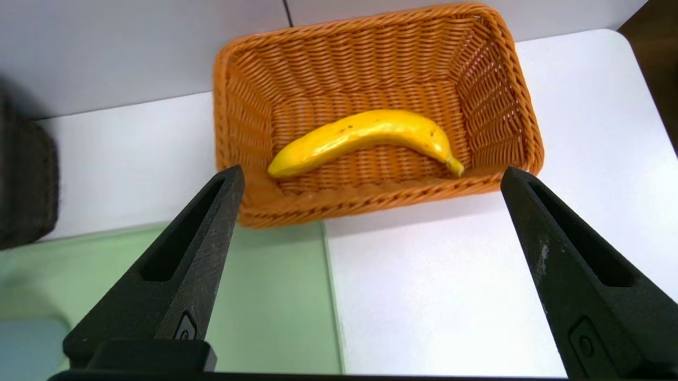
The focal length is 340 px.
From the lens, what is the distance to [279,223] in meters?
0.302

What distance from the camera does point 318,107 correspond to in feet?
1.359

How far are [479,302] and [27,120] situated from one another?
52.9 cm

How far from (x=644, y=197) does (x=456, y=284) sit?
232 mm

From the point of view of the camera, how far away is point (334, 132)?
1.175 ft

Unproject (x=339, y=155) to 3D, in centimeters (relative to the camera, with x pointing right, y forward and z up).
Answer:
(-0.2, 36.8, 4.0)

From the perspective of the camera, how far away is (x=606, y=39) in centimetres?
42.8

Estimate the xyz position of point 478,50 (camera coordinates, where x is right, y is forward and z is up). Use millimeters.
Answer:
(146, 366, 153)

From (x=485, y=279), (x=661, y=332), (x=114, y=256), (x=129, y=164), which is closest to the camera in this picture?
(x=661, y=332)

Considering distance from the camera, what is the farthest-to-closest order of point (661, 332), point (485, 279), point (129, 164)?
point (129, 164)
point (485, 279)
point (661, 332)

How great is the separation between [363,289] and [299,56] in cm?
26.1

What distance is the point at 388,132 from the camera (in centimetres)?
36.0

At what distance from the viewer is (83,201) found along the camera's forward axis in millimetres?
413

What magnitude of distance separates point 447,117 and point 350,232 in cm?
17.4

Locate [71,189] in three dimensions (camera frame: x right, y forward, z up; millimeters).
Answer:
(-332, 418, 4)

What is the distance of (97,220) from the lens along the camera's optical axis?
40.5 cm

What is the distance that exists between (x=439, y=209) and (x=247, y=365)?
0.866 ft

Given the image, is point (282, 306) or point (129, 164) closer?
point (282, 306)

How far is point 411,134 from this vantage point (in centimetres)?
35.8

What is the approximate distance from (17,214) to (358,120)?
357 mm

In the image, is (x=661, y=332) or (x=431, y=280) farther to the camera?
(x=431, y=280)

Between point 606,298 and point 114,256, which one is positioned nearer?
point 606,298

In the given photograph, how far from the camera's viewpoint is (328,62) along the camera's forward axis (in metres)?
0.380
